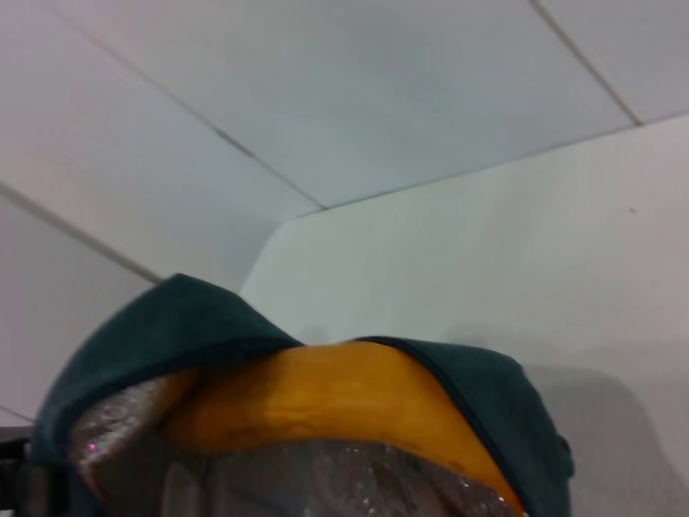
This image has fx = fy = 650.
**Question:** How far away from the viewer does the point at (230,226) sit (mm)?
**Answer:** 844 millimeters

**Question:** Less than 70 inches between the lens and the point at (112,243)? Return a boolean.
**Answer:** true

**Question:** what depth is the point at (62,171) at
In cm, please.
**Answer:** 88.8 centimeters

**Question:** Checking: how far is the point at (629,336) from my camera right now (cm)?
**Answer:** 34.0 centimeters

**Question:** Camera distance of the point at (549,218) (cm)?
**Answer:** 43.6 centimeters

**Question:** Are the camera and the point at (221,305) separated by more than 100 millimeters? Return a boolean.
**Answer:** true

